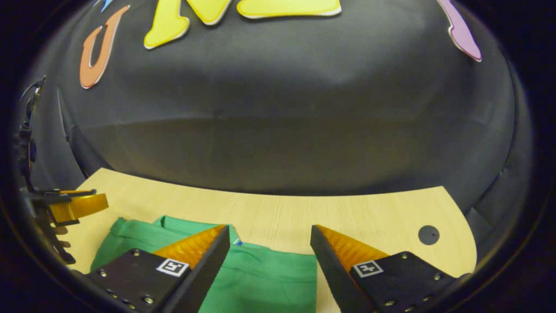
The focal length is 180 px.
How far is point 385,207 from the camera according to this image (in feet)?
0.90

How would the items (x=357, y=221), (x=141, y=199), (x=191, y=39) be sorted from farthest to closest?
(x=141, y=199), (x=357, y=221), (x=191, y=39)

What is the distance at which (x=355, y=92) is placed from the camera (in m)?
0.21

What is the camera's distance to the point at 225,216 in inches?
11.15

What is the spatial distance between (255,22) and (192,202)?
37.2cm

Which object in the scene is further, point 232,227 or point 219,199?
point 219,199

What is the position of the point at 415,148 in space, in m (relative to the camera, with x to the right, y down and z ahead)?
(0.252, -0.013, 0.246)

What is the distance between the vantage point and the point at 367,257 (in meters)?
0.08

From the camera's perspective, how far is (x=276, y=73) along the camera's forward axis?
0.21m

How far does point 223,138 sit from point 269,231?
0.607ft

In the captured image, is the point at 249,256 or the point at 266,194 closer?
the point at 249,256

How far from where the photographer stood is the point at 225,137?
27.1 centimetres

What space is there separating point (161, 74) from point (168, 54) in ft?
0.14

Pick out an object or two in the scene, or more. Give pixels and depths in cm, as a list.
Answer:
- collar (177, 223): 25.2 cm
- table (357, 218): 26.5 cm

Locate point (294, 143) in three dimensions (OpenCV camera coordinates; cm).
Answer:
(2.6, -2.2, 26.5)

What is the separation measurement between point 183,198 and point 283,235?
0.727 feet

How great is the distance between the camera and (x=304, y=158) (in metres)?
0.28

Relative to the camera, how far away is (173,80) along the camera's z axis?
0.22 meters
